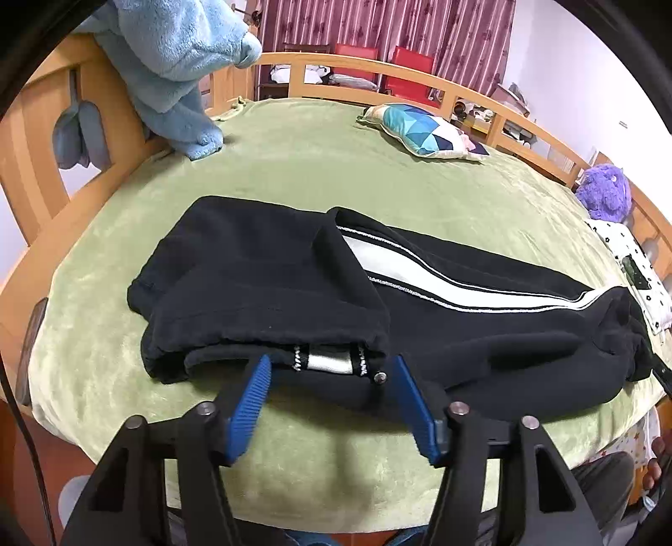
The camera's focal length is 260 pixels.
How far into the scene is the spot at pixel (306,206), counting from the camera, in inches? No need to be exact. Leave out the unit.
15
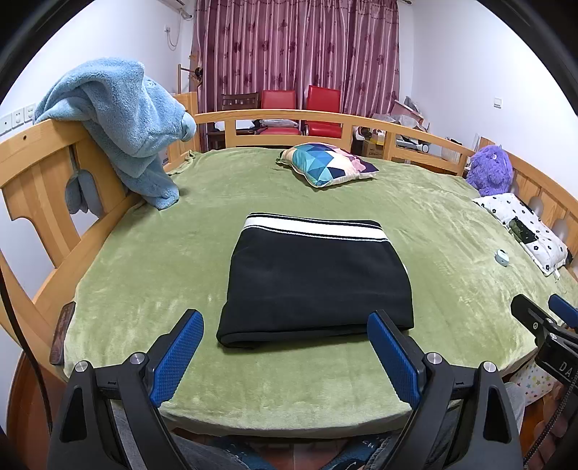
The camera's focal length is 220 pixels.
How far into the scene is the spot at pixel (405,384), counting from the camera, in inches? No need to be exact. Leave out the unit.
3
